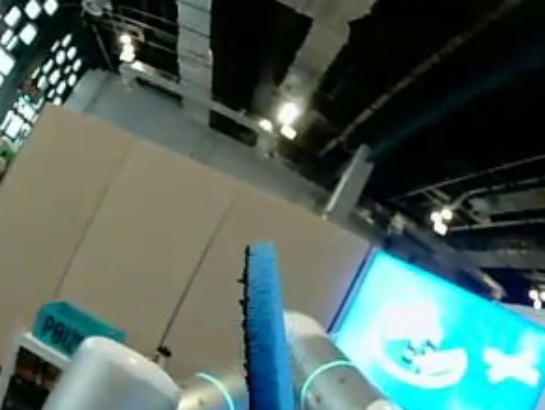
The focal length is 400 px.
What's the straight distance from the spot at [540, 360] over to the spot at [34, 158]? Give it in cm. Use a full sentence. Measured in 3D, the distance from the spot at [540, 360] to the spot at [34, 158] is 313.8 centimeters.
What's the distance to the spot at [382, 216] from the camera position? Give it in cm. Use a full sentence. The spot at [382, 216] is at a depth of 801.1 centimeters.
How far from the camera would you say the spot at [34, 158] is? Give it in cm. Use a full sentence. The distance between the lens and the spot at [34, 158] is 232.1 centimeters.
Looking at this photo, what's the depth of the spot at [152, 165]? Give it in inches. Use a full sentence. The distance from the camera to the spot at [152, 165] is 91.7 inches.
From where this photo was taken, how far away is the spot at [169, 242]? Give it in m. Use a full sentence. Relative to the camera, the spot at [169, 242] sits at a depth of 2.207 meters.
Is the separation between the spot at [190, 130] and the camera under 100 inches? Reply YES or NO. NO
